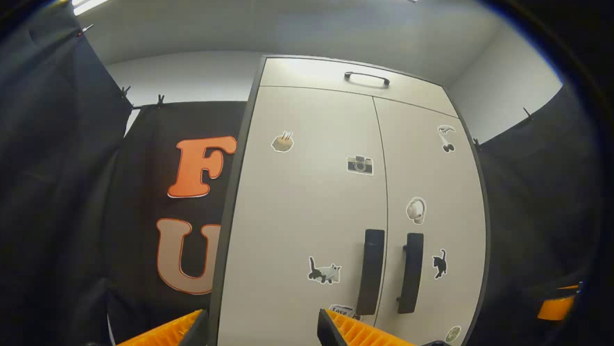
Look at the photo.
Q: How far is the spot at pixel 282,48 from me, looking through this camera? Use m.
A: I'd estimate 1.600 m.
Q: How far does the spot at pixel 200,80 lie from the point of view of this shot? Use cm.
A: Roughly 139.6 cm.
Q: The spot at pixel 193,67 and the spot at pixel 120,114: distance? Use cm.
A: I get 99.9 cm.
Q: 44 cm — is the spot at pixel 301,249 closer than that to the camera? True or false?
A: True.
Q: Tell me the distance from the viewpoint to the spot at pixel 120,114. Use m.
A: That's 0.730 m.
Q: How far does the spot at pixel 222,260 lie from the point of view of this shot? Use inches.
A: About 11.0 in from the camera.
